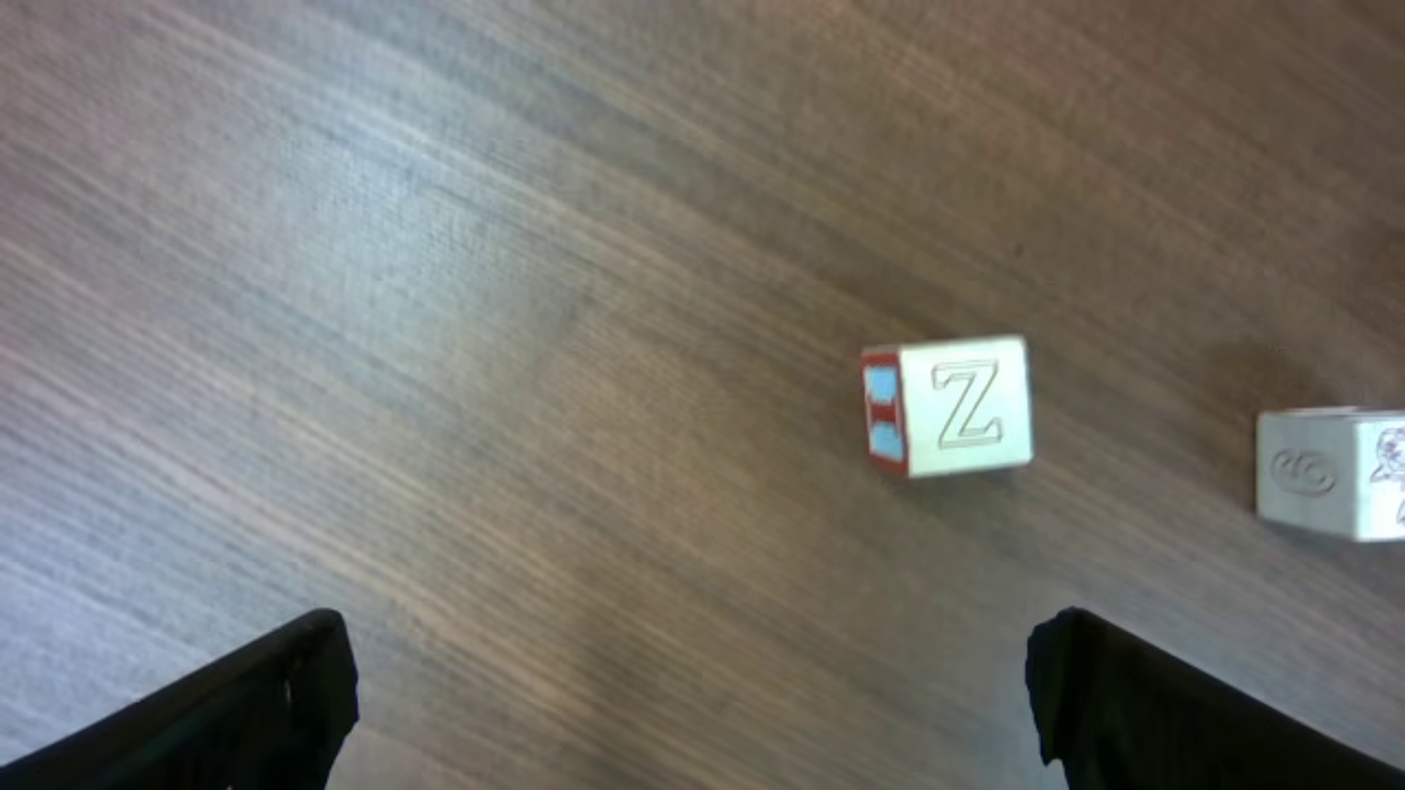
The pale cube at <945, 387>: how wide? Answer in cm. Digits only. 3.7
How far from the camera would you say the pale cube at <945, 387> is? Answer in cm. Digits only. 16.3
